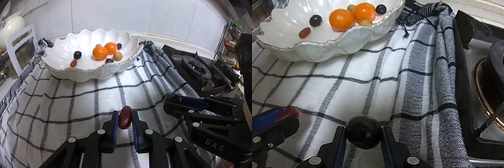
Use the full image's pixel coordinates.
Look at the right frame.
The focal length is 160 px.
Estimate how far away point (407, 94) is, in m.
0.17
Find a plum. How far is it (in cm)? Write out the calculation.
Pixel: (363, 135)
Opposite edges: (358, 148), (369, 116)
Span in the image = √((369 - 358)² + (148 - 116)²) = 34 px
Physical span ≈ 2.5 cm
Distance = focal length · physical span / span in the image = 160 · 2.5 / 34 = 11.8 cm
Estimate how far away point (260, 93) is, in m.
0.23
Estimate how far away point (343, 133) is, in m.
0.11
